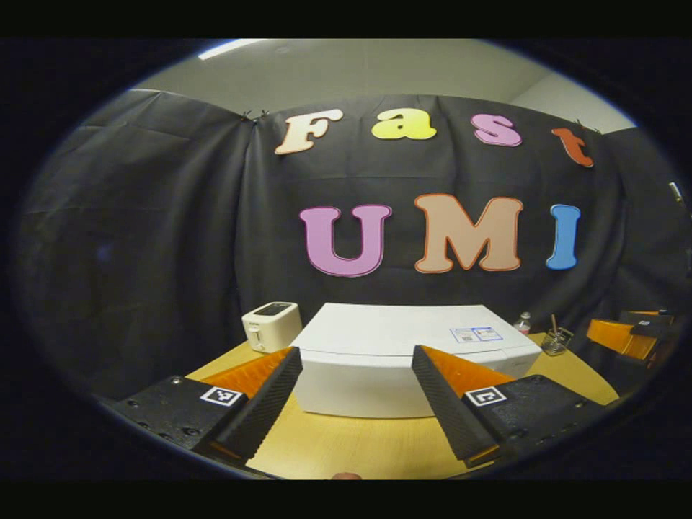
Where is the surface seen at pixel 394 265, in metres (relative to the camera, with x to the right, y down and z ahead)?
(0.151, 0.022, 0.702)

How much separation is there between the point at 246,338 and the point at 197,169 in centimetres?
84.0

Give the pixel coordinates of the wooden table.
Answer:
(363, 447)

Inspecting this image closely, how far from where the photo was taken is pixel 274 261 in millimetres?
813

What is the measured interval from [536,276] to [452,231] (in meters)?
0.347

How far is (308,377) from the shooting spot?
0.307 metres

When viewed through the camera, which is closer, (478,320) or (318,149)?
(478,320)

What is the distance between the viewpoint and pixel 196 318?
0.724 meters

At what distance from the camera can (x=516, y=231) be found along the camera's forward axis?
580 mm

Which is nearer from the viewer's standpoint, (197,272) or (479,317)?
(479,317)

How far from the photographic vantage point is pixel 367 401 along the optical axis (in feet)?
1.017

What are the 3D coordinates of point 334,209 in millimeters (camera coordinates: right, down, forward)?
(-40, -188, 743)

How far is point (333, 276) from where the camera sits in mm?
770

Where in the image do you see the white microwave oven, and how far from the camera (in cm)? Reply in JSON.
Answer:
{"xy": [399, 357], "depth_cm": 30.2}

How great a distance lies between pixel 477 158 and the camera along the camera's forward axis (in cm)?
60.9

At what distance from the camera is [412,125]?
0.648 metres

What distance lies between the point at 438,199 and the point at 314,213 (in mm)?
409

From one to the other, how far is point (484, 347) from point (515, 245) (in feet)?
1.561

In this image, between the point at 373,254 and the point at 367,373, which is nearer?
the point at 367,373
